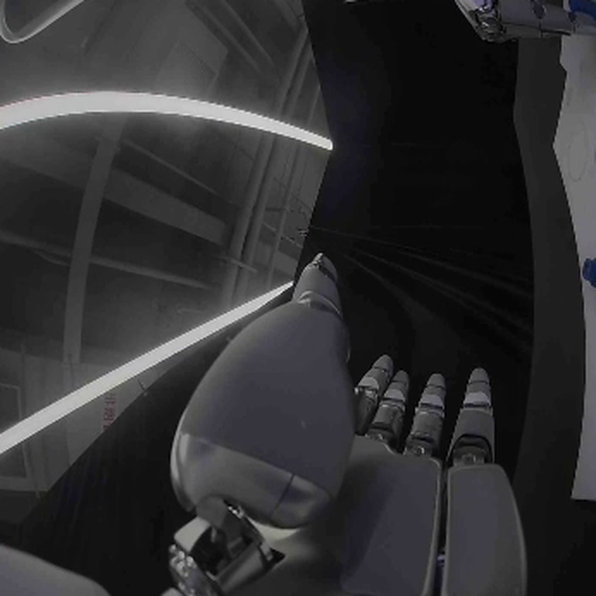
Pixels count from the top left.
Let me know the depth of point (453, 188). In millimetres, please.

about 1005 millimetres

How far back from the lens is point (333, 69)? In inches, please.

about 43.5 inches

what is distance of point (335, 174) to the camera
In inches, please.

about 59.8 inches

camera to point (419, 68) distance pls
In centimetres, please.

about 82.5 centimetres

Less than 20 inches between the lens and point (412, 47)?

no

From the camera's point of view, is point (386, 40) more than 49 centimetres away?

yes

